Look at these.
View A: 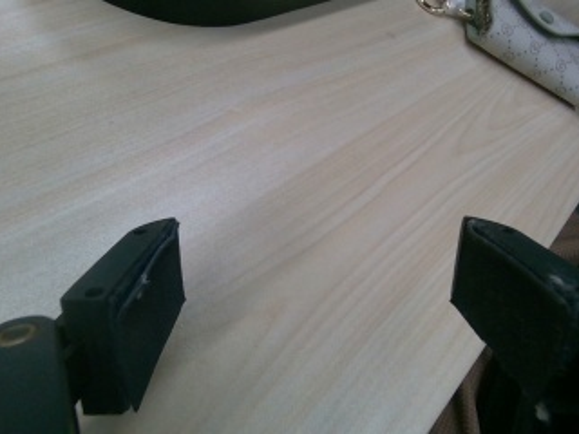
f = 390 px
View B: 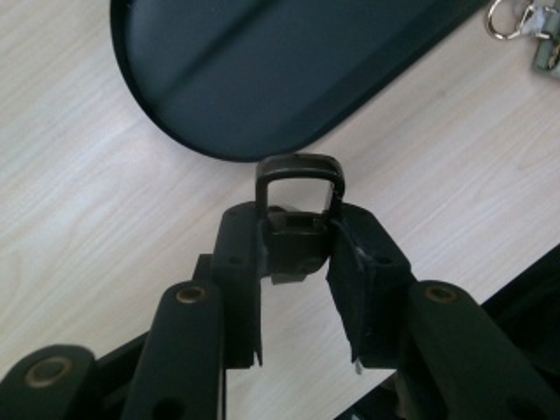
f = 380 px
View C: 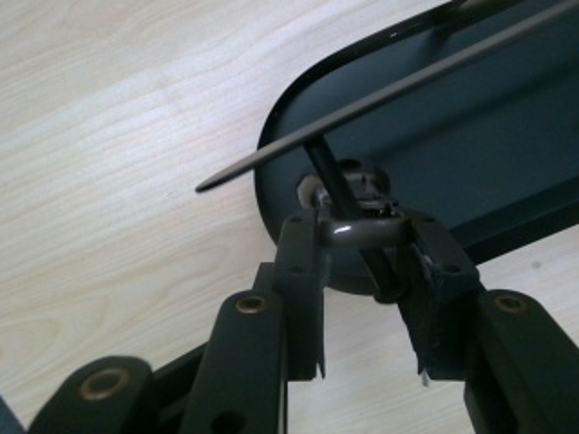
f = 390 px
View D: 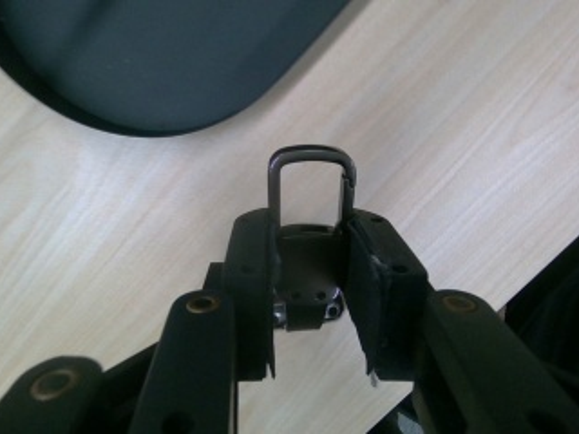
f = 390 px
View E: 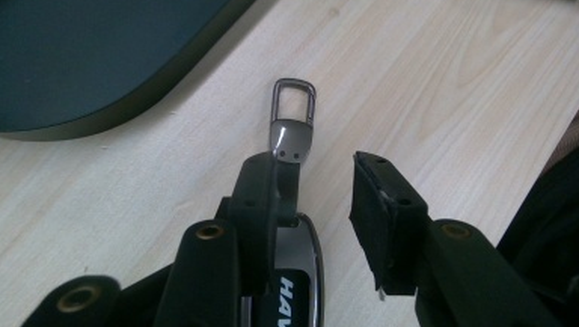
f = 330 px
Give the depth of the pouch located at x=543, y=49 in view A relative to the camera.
Approximately 0.262 metres
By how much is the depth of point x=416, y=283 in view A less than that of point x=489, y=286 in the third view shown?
0.100 metres
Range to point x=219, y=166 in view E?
Approximately 0.156 metres
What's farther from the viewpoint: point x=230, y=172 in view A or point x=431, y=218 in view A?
Point x=431, y=218 in view A
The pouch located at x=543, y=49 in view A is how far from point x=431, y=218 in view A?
Approximately 0.166 metres
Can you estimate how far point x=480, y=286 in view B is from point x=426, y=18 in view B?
Approximately 0.198 metres
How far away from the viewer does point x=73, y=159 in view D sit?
Approximately 0.192 metres
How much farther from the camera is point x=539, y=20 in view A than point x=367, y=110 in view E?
0.087 metres
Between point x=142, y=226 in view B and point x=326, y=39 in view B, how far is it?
Approximately 0.173 metres
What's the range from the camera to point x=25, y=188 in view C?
Approximately 0.272 metres
